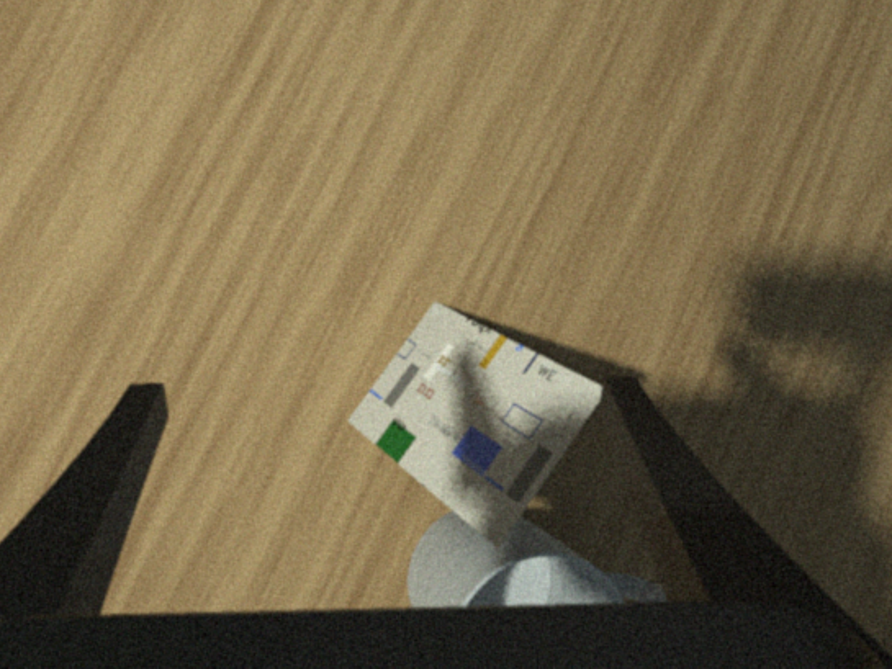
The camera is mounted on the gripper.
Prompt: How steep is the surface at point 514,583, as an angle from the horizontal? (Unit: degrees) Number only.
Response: 0

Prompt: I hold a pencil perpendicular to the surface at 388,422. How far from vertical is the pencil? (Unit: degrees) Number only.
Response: 65

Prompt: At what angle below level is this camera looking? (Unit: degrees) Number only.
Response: 75

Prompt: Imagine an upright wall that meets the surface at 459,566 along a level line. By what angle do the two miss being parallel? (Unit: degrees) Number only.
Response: 2

